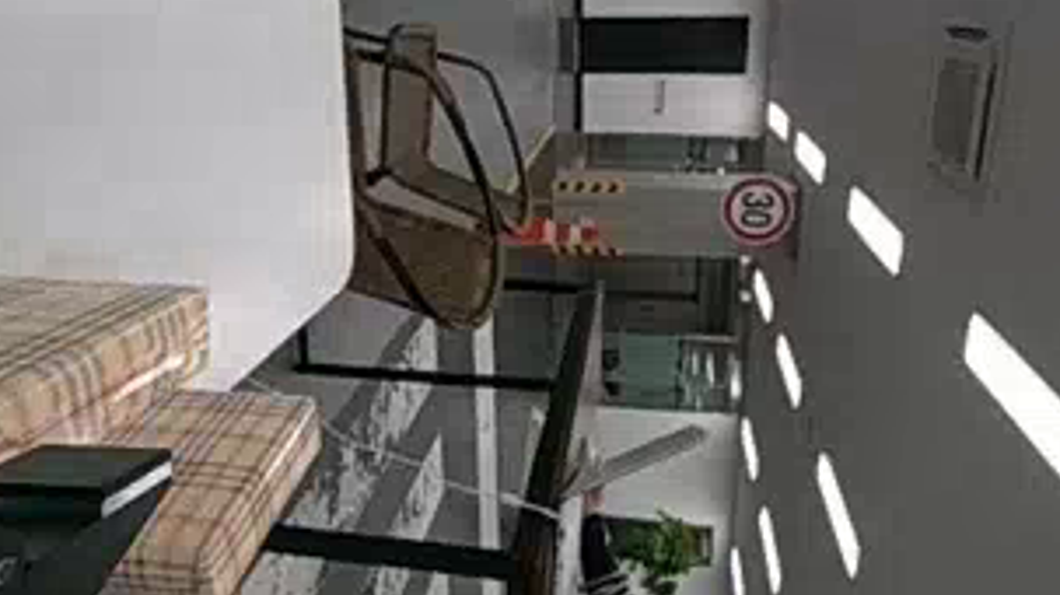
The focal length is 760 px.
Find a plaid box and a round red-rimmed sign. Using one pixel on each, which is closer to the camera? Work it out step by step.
Plaid box: pixel (29, 358), depth ≈ 21.1 cm
Round red-rimmed sign: pixel (760, 197), depth ≈ 486.5 cm
Comparison: 21.1 < 486.5
Closer to the camera: plaid box
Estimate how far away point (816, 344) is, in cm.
687.2
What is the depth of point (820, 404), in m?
6.70
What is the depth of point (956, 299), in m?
3.99
